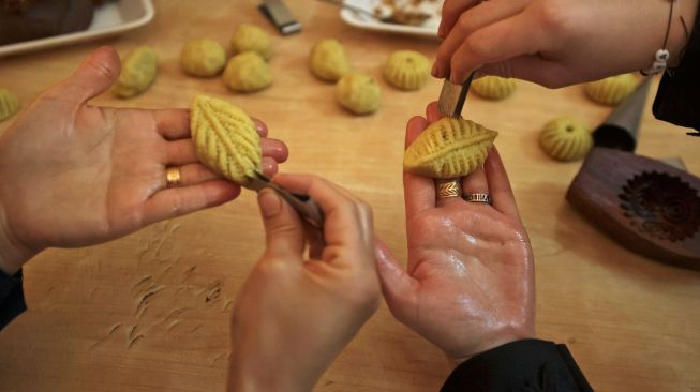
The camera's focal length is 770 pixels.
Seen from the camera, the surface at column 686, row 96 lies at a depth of 0.509 m.
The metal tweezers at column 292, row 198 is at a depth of 0.429 m.
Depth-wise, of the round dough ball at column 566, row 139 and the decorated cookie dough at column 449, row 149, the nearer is the decorated cookie dough.
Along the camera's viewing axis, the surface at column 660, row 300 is 0.573 m out.
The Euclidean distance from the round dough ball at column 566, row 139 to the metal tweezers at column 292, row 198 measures 0.307 m.
